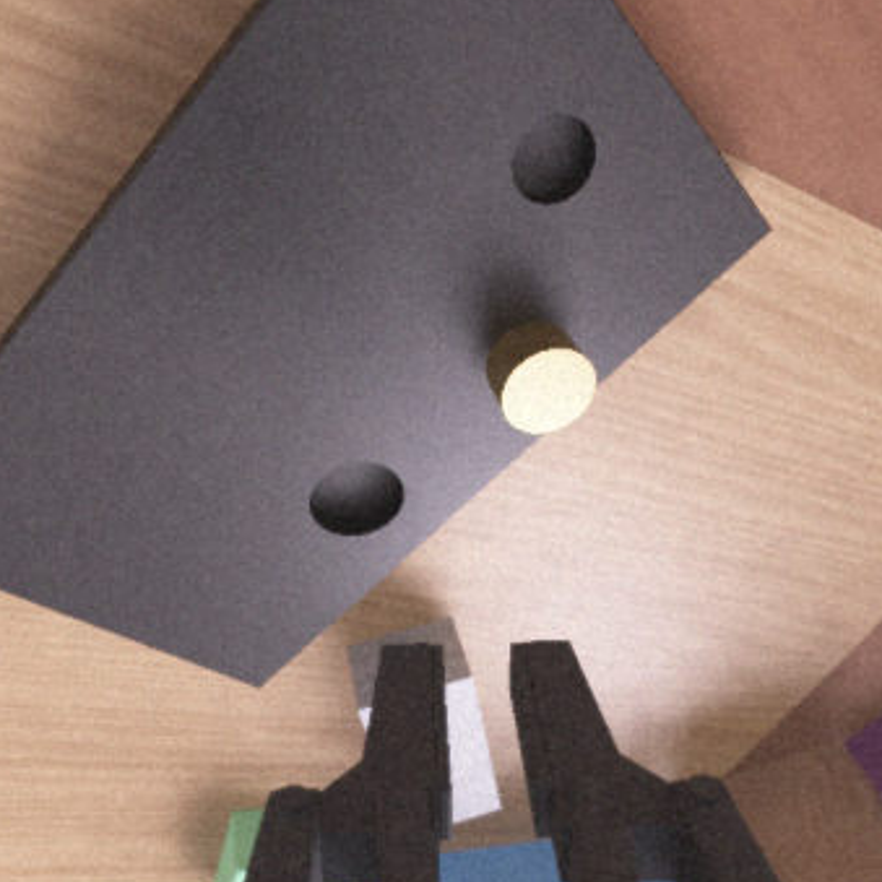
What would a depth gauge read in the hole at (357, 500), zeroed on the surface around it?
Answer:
0.3 in
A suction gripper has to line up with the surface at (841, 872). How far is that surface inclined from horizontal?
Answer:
90°
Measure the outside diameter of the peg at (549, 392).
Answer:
0.8 in
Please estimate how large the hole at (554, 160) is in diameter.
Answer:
0.7 in
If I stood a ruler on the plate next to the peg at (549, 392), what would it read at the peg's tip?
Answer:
0.5 in
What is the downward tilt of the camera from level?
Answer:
51°
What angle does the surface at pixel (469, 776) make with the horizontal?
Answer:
0°
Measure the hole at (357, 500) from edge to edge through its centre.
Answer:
0.9 in
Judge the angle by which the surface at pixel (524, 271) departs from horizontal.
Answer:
0°
